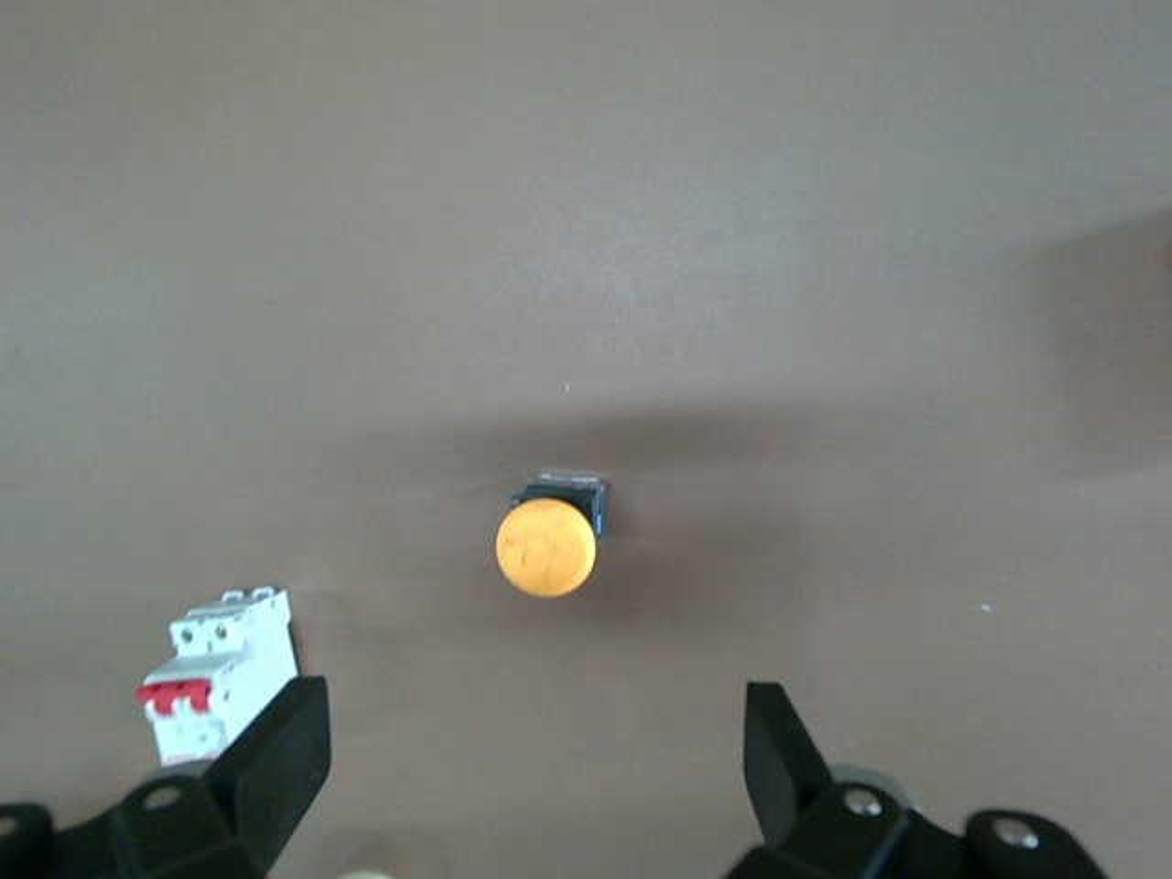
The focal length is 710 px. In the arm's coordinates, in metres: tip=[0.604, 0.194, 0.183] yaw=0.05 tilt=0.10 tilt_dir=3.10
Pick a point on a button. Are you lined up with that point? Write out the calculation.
Button: pixel (544, 546)
Where the gripper would land: (589, 564)
Offset right in the picture ≈ -0.017 m
Offset up in the picture ≈ 0.007 m
Picture right, in the arm's axes = (cos(yaw), sin(yaw)) = (cos(0.05), sin(0.05)) = (0.999, 0.050)
Picture up, in the arm's axes = (-sin(yaw), cos(yaw)) = (-0.050, 0.999)
Move = offset right × picture right + offset up × picture up = -0.017 × (0.999, 0.050) + 0.007 × (-0.050, 0.999) = (-0.017, 0.006) m
New position = tip + move = (0.604, 0.194) + (-0.017, 0.006) = (0.587, 0.200) m
Distance to move = √((-0.017)² + 0.006²) = 0.018 m
Lined up (within 0.02 m)? 0.018 < 0.02, so yes
